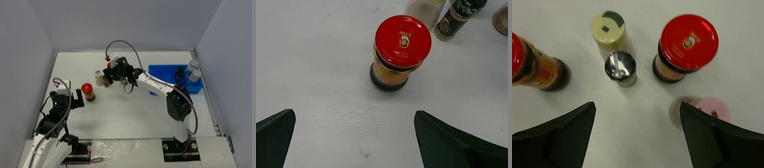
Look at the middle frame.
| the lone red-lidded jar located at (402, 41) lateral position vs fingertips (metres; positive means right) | 0.05 |
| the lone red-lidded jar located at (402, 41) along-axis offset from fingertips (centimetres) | 10 |
